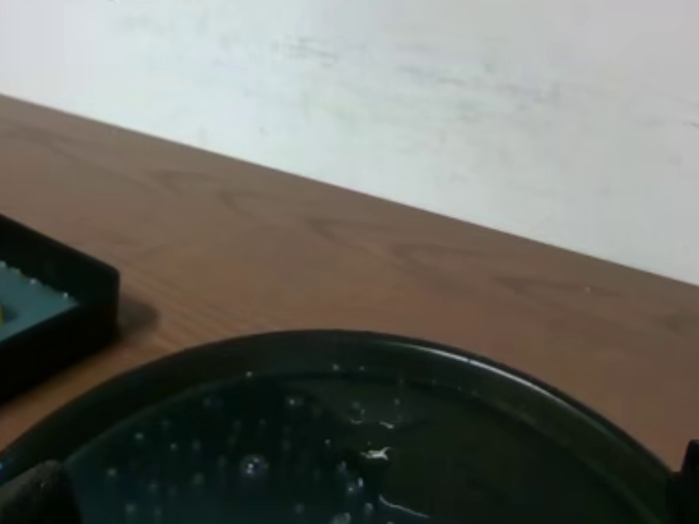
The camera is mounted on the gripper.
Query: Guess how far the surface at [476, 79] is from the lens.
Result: Depth: 56.8 cm.
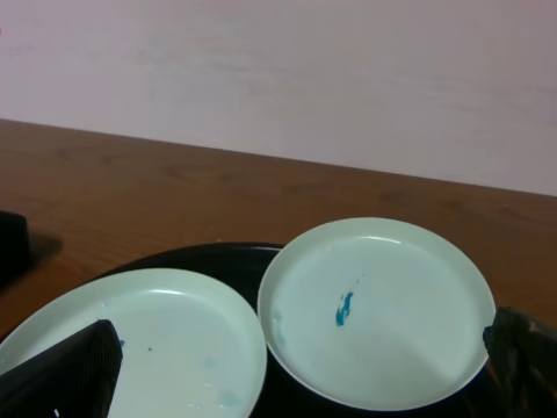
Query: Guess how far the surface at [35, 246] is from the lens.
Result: Depth: 40.6 cm.
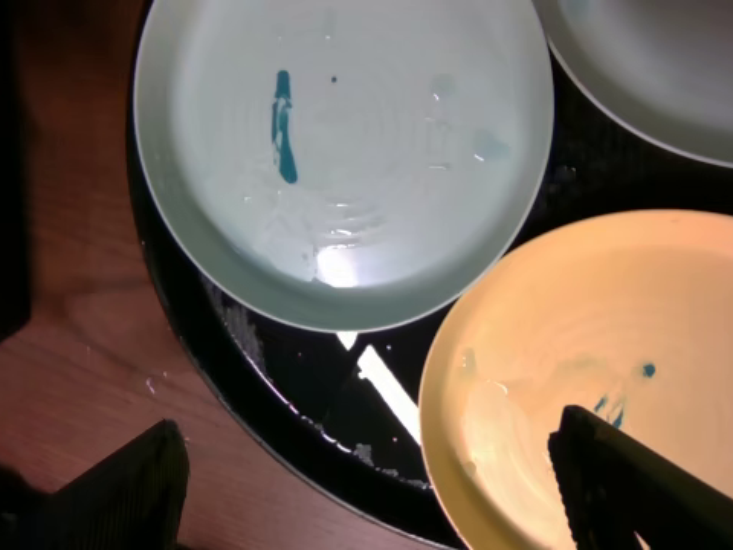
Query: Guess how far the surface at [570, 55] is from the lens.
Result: Depth: 18.2 cm.
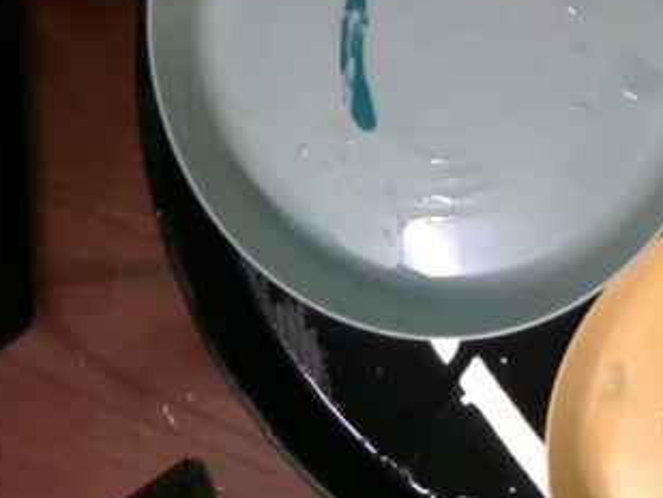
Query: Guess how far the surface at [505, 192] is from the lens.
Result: Depth: 22.3 cm.
